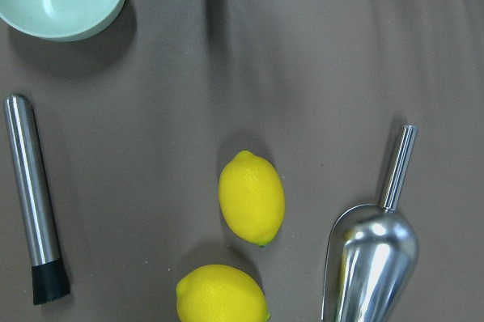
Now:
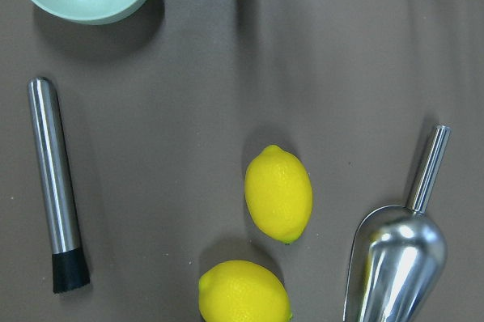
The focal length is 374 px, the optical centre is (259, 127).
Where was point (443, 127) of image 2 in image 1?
[409, 127]
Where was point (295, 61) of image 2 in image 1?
[266, 69]
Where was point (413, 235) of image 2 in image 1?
[384, 232]
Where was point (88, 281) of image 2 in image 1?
[68, 292]
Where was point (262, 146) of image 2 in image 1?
[235, 152]
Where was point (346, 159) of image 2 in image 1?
[318, 162]
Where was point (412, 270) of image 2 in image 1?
[385, 266]
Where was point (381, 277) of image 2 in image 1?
[356, 274]
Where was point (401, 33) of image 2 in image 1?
[366, 38]
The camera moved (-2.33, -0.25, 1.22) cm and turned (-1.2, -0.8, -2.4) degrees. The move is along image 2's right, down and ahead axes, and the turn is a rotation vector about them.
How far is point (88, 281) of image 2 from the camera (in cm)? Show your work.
In image 1: (68, 292)
Lens distortion: small
Corrected for the turn = (68, 292) rotated by (1.2, 0.8, 2.4) degrees = (70, 274)
Shift in x = 70 − 88 = -18 px
Pixels from centre = 70 − 259 = -189 px
Depth = (focal length × move right − pixels from centre × move ahead) / shift = (374 × (-2.33) − (-189) × 1.22) / (-18) = (-871.42 − (-230.58)) / (-18) = -640.84 / (-18) = 35.6 cm
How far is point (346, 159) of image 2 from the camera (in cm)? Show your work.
In image 1: (318, 162)
Lens distortion: small
Corrected for the turn = (318, 162) rotated by (1.2, 0.8, 2.4) degrees = (322, 157)
Shift in x = 322 − 346 = -24 px
Pixels from centre = 322 − 259 = 63 px
Depth = (focal length × move right − pixels from centre × move ahead) / shift = (374 × (-2.33) − 63 × 1.22) / (-24) = (-871.42 − 76.86) / (-24) = -948.28 / (-24) = 39.5 cm
